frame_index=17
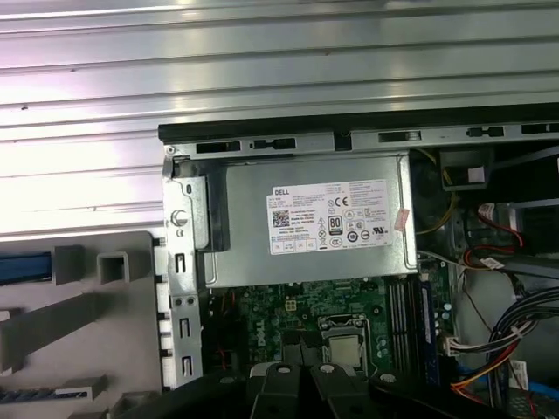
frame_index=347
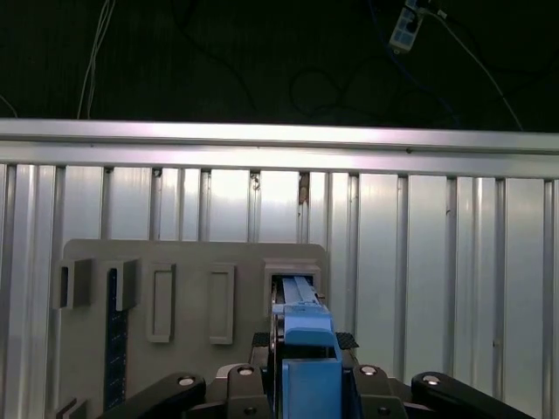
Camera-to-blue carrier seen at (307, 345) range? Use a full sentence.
From the lens, the blue carrier seen at (307, 345) is about 12.0 cm away.
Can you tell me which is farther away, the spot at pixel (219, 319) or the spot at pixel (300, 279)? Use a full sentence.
In terms of distance to the camera, between the spot at pixel (219, 319) and the spot at pixel (300, 279) the larger belongs to the spot at pixel (219, 319).
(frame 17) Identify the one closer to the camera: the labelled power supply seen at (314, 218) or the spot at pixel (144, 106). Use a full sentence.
Of the labelled power supply seen at (314, 218) and the spot at pixel (144, 106), the camera is closer to the labelled power supply seen at (314, 218).
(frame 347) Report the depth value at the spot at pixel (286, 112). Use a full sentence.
The picture puts the spot at pixel (286, 112) at a depth of 112.8 cm.
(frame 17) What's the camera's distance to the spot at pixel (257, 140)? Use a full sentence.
The distance between the lens and the spot at pixel (257, 140) is 21.1 cm.
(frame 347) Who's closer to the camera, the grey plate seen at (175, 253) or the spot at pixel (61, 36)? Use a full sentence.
The nearer to the camera, of the grey plate seen at (175, 253) and the spot at pixel (61, 36), is the grey plate seen at (175, 253).
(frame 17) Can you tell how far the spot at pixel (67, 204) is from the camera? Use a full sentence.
From where the picture was taken, the spot at pixel (67, 204) is about 37.5 cm away.
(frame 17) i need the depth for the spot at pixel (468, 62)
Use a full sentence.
In camera coordinates, the spot at pixel (468, 62) has a depth of 38.8 cm.
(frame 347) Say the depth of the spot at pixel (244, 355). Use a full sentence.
From the lens, the spot at pixel (244, 355) is about 26.6 cm away.
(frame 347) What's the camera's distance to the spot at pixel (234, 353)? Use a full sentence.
Looking through the camera, the spot at pixel (234, 353) is about 26.6 cm away.
